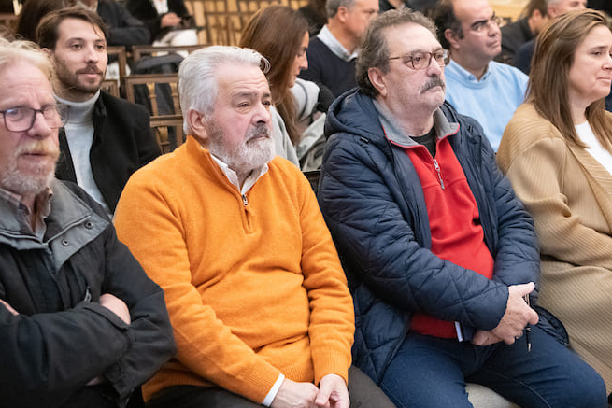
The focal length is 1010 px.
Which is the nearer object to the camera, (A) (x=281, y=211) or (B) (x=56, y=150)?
(B) (x=56, y=150)

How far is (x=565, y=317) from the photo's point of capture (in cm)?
269

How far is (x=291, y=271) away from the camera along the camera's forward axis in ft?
7.66

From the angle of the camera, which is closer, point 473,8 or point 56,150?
point 56,150

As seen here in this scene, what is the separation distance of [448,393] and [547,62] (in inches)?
44.3

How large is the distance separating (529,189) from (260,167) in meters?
0.88

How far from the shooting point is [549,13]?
17.2 ft

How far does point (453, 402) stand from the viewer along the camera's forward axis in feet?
7.55

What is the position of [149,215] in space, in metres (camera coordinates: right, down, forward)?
(-0.33, 0.02, 2.19)

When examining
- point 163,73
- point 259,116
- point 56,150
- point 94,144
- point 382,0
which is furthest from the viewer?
point 382,0

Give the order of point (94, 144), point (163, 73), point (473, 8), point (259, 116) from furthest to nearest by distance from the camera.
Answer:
point (163, 73) > point (473, 8) > point (94, 144) > point (259, 116)

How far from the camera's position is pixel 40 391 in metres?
1.79

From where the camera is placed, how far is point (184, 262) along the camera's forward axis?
219 cm

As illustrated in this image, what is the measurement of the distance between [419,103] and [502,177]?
0.34m

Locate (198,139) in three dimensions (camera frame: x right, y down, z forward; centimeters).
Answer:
(-25, -15, 235)

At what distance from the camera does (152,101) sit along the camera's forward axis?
4078mm

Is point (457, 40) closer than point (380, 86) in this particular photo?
No

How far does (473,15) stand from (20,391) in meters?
2.43

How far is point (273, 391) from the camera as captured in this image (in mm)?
2133

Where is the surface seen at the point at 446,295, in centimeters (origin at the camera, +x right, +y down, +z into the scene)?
(33, 22, 238)

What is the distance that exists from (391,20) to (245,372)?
1088mm

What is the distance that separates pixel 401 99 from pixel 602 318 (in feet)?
2.60

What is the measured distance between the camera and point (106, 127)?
2.98 m
